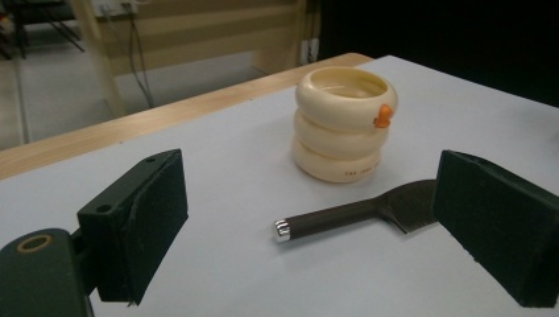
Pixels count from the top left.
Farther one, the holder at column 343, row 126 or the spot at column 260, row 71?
It's the spot at column 260, row 71.
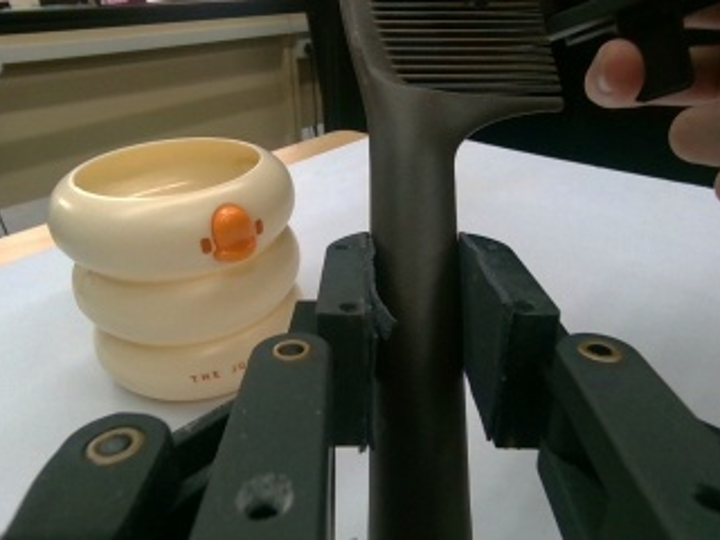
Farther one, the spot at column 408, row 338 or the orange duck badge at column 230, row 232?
It's the orange duck badge at column 230, row 232.
